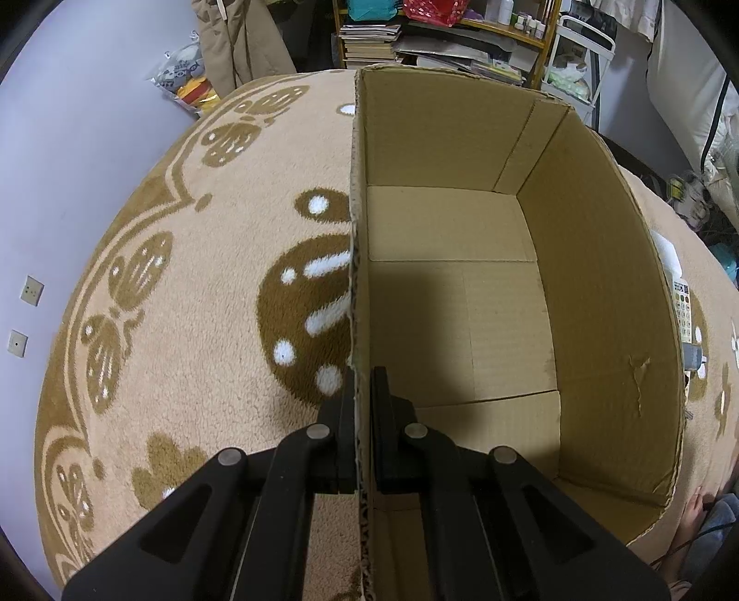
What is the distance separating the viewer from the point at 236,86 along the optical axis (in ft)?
2.387

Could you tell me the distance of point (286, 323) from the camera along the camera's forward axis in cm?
18.8

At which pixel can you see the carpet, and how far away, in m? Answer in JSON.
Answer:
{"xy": [207, 277], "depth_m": 0.207}

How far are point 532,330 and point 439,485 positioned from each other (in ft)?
0.526

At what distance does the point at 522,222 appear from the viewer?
209 mm

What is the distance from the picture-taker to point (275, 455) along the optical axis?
0.067 metres

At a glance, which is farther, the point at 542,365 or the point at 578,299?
the point at 542,365

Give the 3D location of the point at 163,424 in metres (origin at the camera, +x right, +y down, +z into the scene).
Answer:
(-0.158, 0.096, 0.167)

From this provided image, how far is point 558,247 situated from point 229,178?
0.304 meters

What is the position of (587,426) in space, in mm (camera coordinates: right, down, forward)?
(141, 79, 127)

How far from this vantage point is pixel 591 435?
0.395 ft

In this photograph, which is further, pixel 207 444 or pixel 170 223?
pixel 170 223

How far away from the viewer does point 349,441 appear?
0.075 meters

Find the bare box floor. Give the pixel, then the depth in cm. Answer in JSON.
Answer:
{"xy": [463, 324], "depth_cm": 18.3}

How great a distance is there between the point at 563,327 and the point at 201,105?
1193 mm

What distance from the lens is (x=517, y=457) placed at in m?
0.063

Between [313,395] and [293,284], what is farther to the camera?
[293,284]

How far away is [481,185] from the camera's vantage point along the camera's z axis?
0.209 metres

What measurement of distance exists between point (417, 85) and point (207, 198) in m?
0.224
